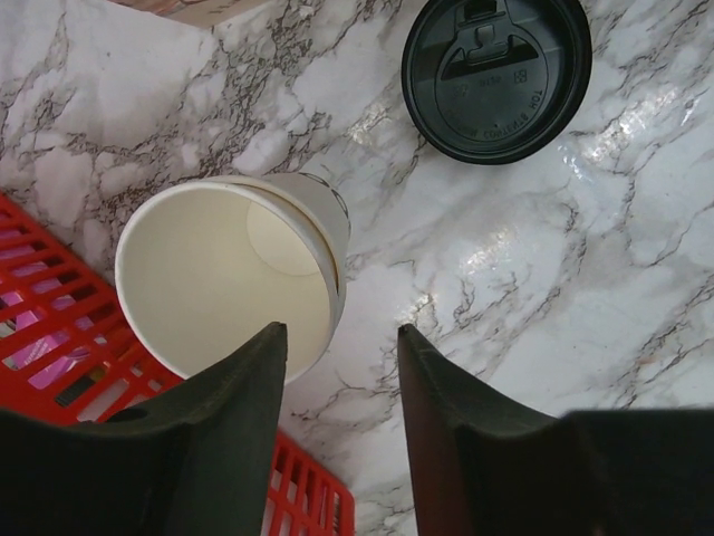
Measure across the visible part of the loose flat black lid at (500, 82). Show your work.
Actual size ≈ 9.3 cm
Opposite edges: (402, 82), (588, 82)
Size in pixels = 588 - 402 = 186 px
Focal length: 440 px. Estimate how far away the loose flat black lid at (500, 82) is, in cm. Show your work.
Distance from the camera = focal length * actual size / size in pixels = 440 * 9.3 / 186 = 22.0 cm
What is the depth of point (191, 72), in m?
0.262
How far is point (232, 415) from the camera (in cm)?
7.9
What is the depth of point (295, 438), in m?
0.354
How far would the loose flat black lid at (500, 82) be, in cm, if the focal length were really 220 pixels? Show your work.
Distance from the camera = focal length * actual size / size in pixels = 220 * 9.3 / 186 = 11.0 cm
